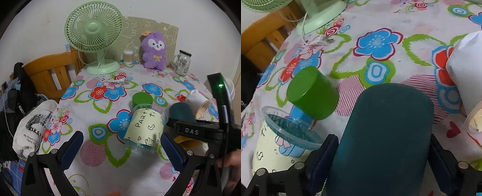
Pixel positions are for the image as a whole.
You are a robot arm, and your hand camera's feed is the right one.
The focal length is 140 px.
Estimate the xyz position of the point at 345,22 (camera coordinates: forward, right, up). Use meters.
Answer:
(0.289, -0.040, 0.167)

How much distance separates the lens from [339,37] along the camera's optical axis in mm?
258

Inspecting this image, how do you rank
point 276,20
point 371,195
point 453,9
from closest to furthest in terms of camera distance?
point 371,195 → point 453,9 → point 276,20

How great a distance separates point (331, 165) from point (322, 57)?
0.20 meters

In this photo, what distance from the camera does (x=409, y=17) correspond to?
0.22 metres

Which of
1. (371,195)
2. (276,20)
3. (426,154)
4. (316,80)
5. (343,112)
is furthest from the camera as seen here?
(276,20)

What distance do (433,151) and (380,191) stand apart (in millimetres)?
47

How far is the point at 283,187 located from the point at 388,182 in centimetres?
6.2

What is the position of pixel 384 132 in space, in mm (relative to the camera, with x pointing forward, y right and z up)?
(80, 13, -20)

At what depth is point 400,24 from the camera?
8.56 inches

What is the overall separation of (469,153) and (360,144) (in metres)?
0.10

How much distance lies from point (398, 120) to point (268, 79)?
1.103ft

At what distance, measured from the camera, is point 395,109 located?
3.47 inches

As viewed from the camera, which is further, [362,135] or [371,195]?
[362,135]

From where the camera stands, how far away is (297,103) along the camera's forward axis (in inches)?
5.54

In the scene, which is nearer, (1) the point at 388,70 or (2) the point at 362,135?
(2) the point at 362,135

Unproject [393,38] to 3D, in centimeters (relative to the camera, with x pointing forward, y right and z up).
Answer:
(20.1, 4.7, 9.1)

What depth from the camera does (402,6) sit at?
25.6cm

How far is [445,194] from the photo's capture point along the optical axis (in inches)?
3.29

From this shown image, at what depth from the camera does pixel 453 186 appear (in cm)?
5.4

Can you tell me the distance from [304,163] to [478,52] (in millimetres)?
142

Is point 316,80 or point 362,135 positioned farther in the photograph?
point 316,80

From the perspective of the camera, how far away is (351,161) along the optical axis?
75 mm
